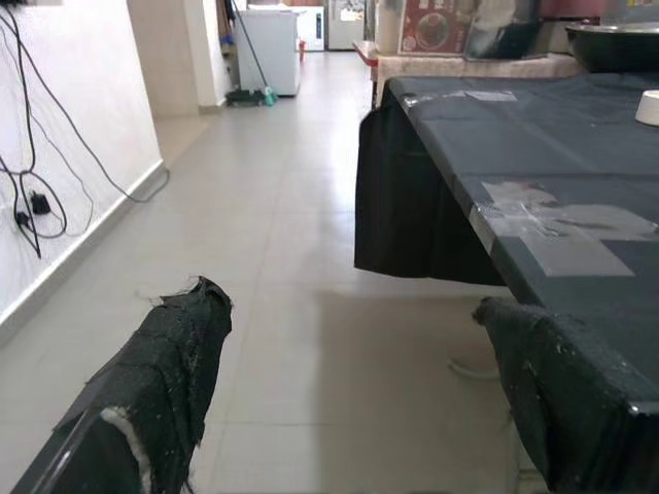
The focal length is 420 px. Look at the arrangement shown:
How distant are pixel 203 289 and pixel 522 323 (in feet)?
0.23

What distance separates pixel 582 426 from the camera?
0.07 m

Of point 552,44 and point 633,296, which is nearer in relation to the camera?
point 633,296

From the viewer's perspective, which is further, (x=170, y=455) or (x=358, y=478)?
(x=358, y=478)

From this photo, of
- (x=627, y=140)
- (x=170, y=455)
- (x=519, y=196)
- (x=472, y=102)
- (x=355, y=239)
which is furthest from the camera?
(x=355, y=239)

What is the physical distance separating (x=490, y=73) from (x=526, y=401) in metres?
1.25

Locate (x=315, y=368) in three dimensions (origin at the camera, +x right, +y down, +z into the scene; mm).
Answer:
(-47, 320, 1068)

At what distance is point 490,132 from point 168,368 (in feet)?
1.74

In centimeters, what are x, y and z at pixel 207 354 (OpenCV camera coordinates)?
(-2.6, 2.3, 8.7)

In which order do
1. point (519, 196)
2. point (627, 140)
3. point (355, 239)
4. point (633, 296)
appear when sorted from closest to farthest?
point (633, 296) < point (519, 196) < point (627, 140) < point (355, 239)

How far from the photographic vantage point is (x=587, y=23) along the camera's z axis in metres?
1.07

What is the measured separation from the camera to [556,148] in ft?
1.54

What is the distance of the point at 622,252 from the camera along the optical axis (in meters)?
0.28

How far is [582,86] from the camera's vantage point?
77.1 cm

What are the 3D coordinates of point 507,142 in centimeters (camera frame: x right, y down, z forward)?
(20.3, -11.9, 48.9)

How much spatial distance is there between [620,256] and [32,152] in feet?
4.89

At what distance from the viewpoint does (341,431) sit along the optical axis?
0.91 metres

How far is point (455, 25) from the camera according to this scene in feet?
3.71

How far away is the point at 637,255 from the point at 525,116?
1.193 ft

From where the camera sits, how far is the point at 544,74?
45.20 inches

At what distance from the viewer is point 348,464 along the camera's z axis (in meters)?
0.85
